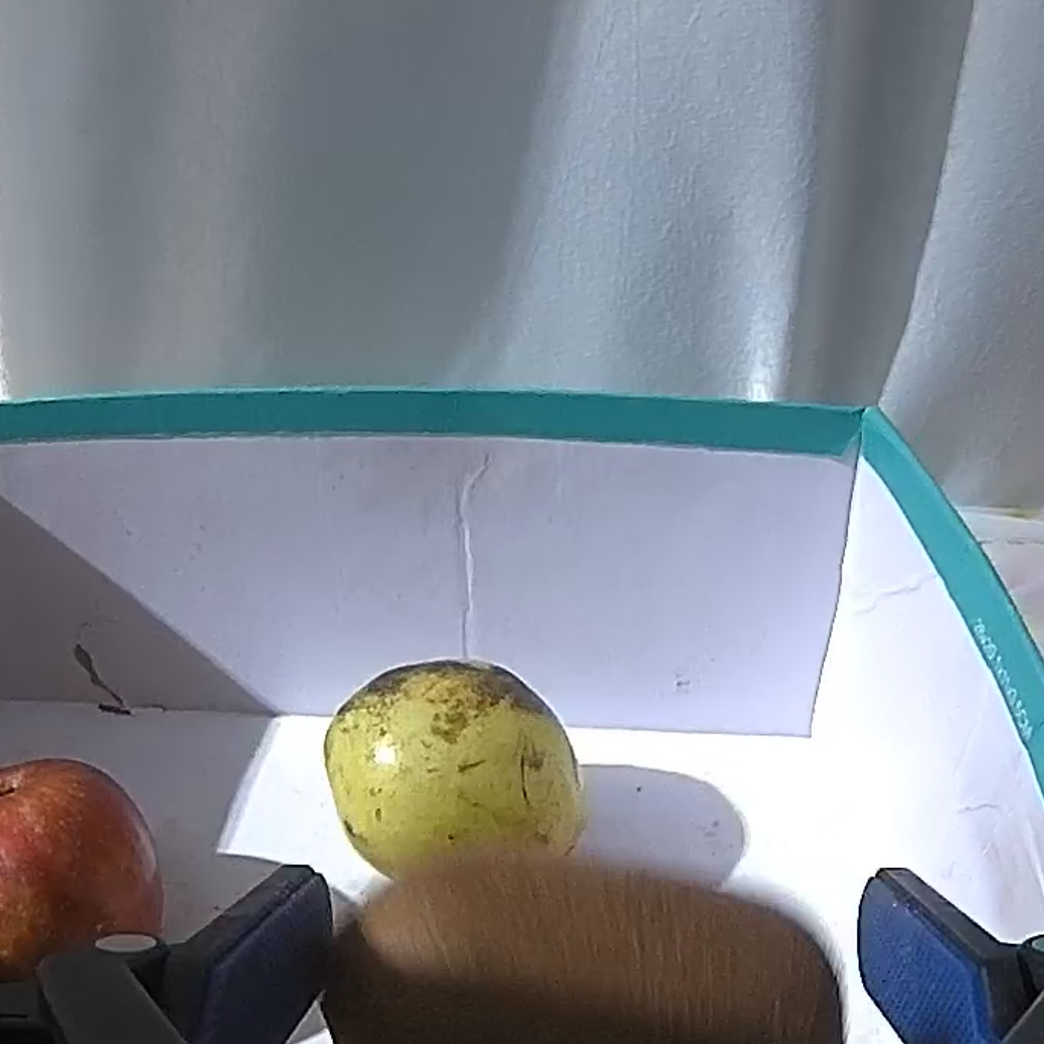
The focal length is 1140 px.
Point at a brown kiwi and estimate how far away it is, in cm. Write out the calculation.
Position in the image: (512, 987)
Opposite edges: (327, 983), (838, 983)
Apparent size = 838 − 327 = 511 px
Actual size ≈ 5.6 cm
Depth = focal length × actual size / apparent size = 1140 × 5.6 / 511 = 12.5 cm
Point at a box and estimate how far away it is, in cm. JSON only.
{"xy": [790, 670], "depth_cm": 32.1}
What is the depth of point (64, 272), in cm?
36.3
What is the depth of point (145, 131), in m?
0.340
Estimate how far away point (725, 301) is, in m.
0.390
